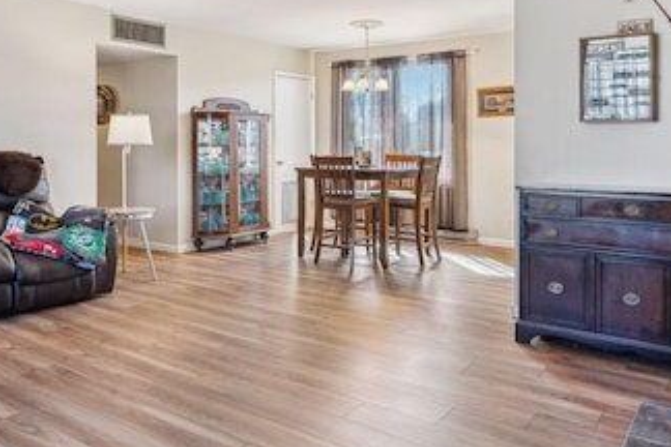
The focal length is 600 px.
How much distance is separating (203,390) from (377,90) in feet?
15.1

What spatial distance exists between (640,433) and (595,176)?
5.34 ft

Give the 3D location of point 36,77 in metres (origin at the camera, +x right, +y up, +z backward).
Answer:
(-2.53, 1.24, -4.81)

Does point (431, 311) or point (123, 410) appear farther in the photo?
point (431, 311)

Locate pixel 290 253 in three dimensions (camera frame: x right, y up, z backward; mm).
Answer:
(-482, -285, -6366)

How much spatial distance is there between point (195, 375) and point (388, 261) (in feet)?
9.67

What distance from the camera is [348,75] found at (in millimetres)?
7712

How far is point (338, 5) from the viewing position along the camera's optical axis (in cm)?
531

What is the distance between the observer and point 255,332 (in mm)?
3733

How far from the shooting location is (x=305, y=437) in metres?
2.45

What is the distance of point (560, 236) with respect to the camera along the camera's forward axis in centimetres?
343

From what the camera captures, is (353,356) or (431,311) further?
(431,311)

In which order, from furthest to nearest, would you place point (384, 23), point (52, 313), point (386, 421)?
point (384, 23) > point (52, 313) > point (386, 421)

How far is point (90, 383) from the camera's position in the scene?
9.59ft

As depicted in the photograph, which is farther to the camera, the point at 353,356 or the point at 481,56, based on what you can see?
the point at 481,56

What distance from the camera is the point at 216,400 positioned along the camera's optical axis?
276 centimetres

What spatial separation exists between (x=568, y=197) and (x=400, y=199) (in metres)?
2.70

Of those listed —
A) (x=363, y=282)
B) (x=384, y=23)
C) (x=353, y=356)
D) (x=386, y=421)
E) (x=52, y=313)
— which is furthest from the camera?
(x=384, y=23)

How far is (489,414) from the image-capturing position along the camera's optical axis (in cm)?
268

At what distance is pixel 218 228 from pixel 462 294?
2.95 metres

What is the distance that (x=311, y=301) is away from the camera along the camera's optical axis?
4467 millimetres

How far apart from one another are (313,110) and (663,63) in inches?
206

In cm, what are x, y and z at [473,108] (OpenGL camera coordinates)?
(158, 136, -695)
